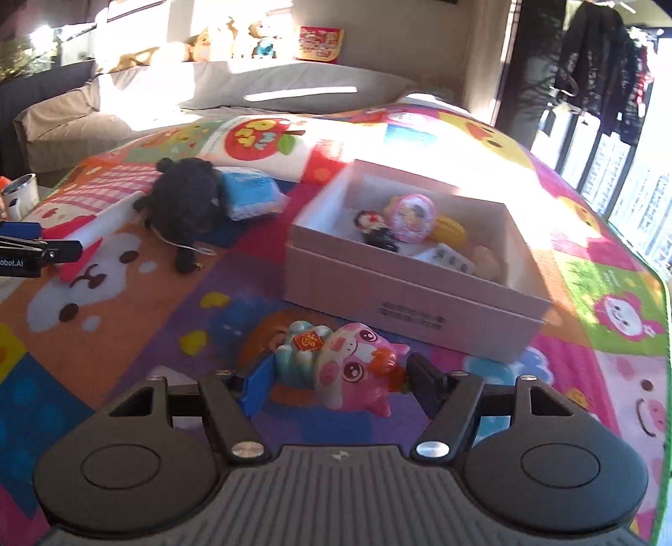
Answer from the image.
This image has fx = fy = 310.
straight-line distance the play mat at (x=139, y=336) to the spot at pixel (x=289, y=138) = 38.7 cm
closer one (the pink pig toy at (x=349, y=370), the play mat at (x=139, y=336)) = the pink pig toy
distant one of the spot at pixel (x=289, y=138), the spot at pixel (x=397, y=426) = the spot at pixel (x=289, y=138)
